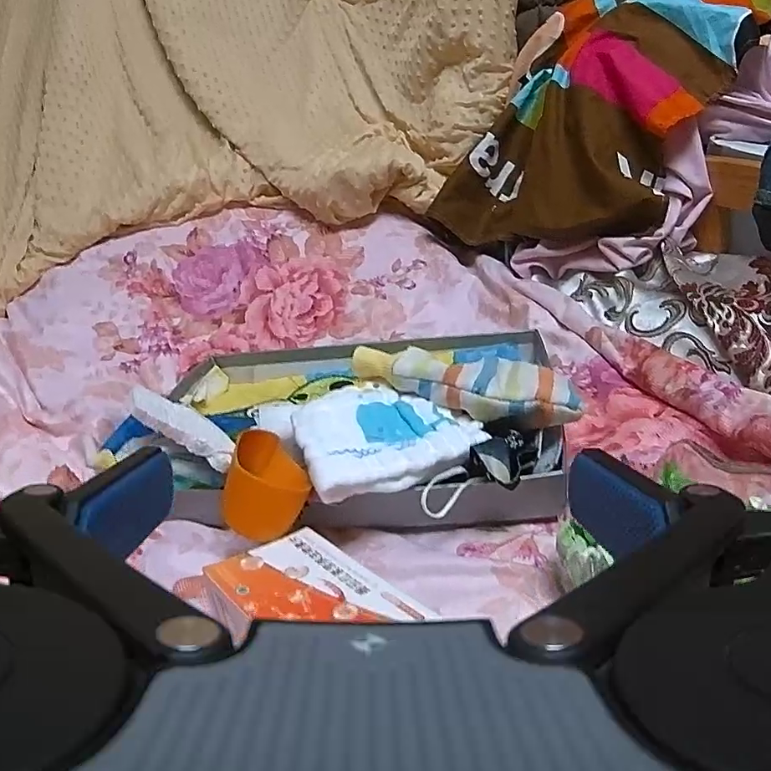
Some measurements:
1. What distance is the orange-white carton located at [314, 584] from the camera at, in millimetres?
312 mm
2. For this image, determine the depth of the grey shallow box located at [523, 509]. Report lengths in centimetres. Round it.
38 cm
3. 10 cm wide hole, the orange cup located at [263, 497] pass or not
yes
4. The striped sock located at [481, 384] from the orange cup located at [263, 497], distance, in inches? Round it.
6 in
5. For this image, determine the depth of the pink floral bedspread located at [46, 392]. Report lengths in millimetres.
599 mm
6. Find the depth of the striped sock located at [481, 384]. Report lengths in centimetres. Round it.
41 cm
